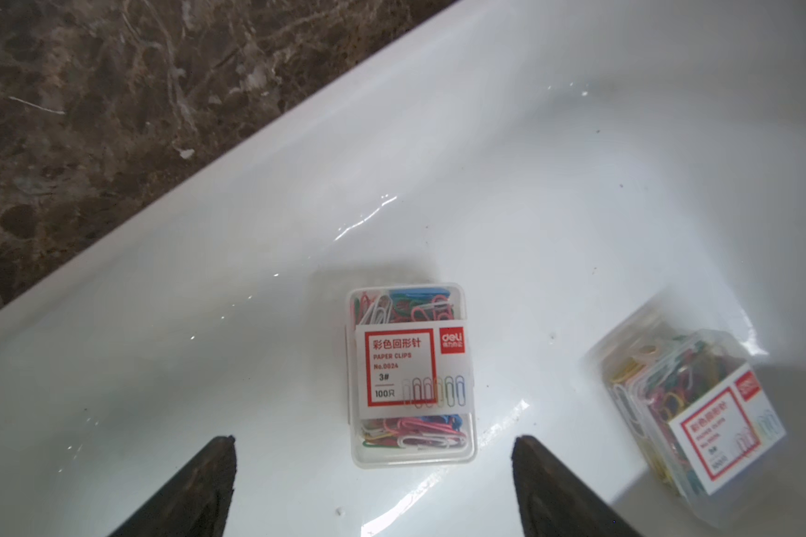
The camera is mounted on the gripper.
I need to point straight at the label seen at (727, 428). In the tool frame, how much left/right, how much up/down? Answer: 155 millimetres to the right and 29 millimetres down
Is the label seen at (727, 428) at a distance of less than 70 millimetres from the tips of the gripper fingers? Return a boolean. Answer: false
